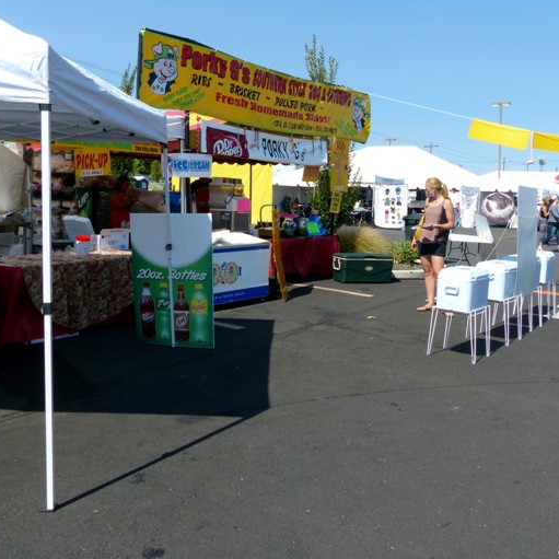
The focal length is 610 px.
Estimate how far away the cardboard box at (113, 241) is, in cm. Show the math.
Endpoints: (97, 240), (129, 240)
Real size ≈ 39.0 cm
Size in pixels = 129 - 97 = 32 px
Depth = focal length · real size / size in pixels = 610 · 39.0 / 32 = 743.4 cm
